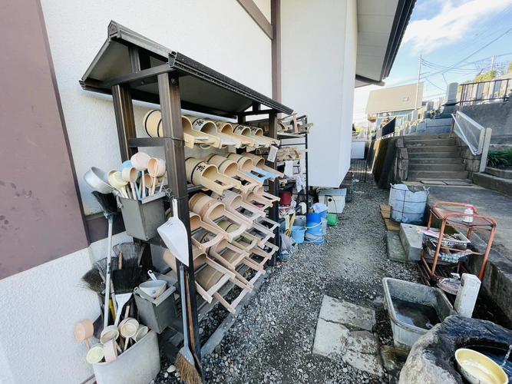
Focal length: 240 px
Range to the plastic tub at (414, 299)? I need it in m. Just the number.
1.67
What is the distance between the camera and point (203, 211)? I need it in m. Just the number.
1.43
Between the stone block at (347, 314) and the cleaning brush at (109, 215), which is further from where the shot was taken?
stone block
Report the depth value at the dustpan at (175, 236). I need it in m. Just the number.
1.10
